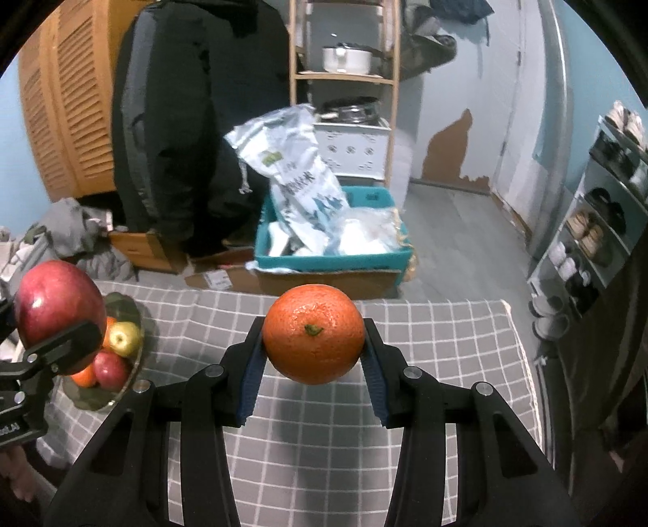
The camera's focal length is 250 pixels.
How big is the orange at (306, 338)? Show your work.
Real size ≈ 4.2 cm
Edge pixels: (271, 362), (355, 306)
Size in pixels = sqrt((355 - 271)^2 + (362 - 306)^2) = 101 px
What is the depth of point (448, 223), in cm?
123.6
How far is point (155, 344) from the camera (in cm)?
35.4
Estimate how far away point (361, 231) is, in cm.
57.0
